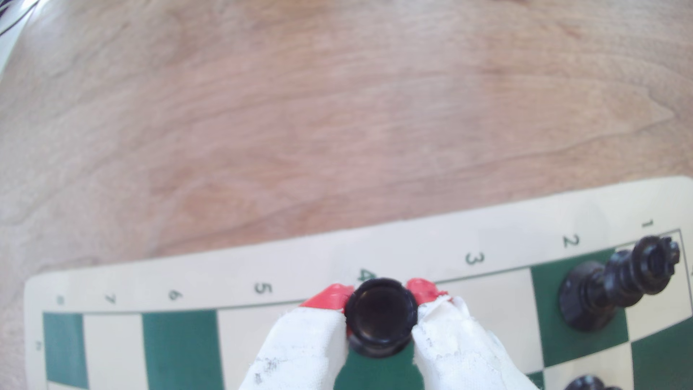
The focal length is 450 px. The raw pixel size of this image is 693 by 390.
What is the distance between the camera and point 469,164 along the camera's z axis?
0.552ft

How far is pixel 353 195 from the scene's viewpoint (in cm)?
17.0

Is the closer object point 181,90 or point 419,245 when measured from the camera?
point 419,245

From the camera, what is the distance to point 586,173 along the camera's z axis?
160 mm

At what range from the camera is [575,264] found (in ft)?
0.488

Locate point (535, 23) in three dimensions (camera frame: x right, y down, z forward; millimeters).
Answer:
(86, -91, 191)

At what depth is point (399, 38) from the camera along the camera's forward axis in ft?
0.641

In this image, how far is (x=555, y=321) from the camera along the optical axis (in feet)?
0.467

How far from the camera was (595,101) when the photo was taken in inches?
6.75

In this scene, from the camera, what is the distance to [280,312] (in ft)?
0.517

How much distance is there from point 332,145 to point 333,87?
0.029m

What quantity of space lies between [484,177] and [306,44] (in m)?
0.105

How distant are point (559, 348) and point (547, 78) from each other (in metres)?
0.116

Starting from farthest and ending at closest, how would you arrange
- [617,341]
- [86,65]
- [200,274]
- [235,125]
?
[86,65]
[235,125]
[200,274]
[617,341]

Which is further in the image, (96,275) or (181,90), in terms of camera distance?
(181,90)

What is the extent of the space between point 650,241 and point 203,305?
15.8 centimetres

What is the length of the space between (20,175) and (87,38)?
0.370ft

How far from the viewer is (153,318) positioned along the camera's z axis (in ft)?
0.531

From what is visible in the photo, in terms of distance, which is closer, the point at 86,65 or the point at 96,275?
the point at 96,275

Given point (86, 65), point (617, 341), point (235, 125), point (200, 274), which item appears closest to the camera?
point (617, 341)

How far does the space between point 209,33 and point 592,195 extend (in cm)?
20.6

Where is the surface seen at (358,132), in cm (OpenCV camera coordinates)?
(-0.2, -2.9, 18.0)

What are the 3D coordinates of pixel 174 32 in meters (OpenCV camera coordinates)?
(-0.111, -0.102, 0.222)
